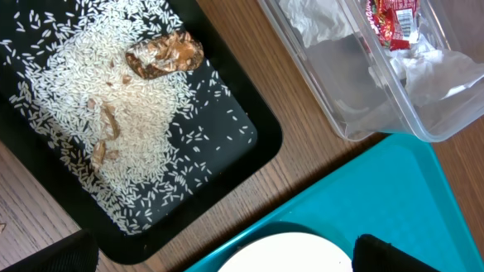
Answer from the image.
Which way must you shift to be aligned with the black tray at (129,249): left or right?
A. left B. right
A
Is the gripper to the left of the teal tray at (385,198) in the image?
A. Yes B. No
A
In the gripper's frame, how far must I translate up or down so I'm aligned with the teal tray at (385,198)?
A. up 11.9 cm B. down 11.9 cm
B
